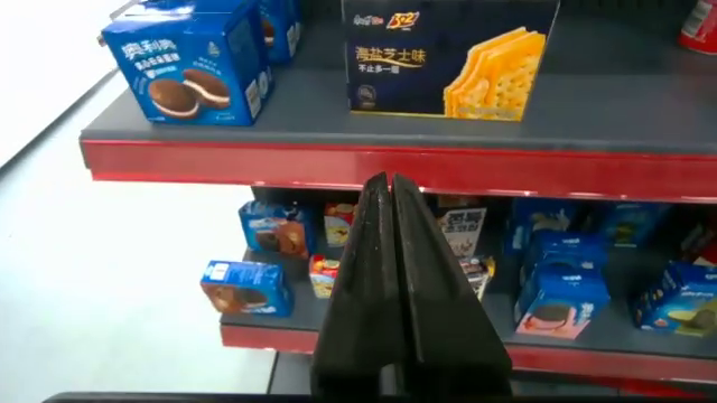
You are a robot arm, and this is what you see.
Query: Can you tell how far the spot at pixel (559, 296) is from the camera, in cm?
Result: 52.4 centimeters
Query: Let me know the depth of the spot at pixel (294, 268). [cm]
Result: 67.9 centimeters
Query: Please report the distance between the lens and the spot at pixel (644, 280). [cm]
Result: 66.4 centimeters
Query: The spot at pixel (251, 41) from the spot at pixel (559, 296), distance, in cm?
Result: 51.3 centimeters
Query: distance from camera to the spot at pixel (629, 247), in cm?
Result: 70.3 centimeters
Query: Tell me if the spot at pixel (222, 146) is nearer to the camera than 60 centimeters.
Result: Yes
